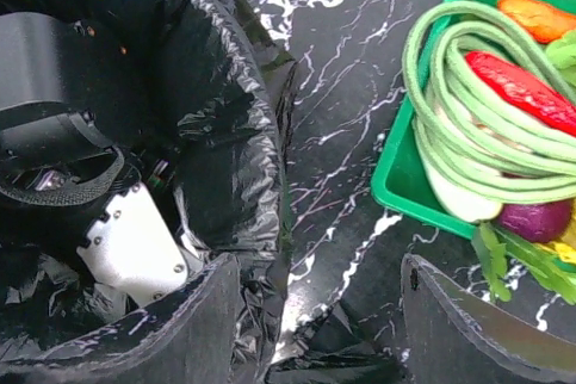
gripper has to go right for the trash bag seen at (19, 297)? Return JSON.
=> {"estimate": false}
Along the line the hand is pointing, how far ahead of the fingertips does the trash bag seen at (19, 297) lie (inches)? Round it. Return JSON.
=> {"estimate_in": 1}
